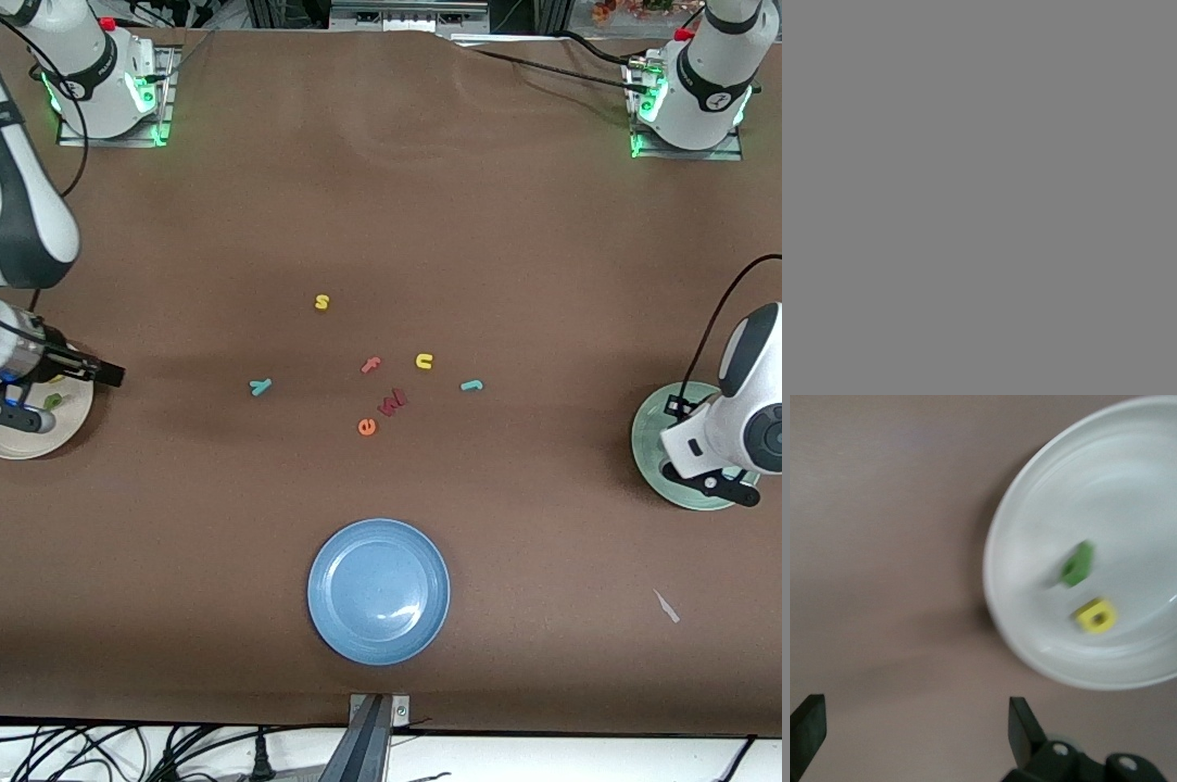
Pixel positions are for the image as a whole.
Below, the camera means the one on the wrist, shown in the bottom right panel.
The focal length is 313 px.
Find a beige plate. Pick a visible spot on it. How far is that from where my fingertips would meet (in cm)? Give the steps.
Where the fingertips would meet: pixel (919, 703), depth ≈ 16.4 cm
Beige plate: pixel (1132, 661), depth ≈ 24.7 cm
Forward = object depth - fingertip depth = 24.7 - 16.4 = 8.3 cm
Right of the fingertips ≈ 16.4 cm
Down from the fingertips ≈ -0.2 cm
Distance = √(forward² + right² + down²) = √(8.3² + 16.4² + (-0.2)²) = 18.4 cm
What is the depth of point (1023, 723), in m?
0.12
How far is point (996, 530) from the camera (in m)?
0.21
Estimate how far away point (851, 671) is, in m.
0.28
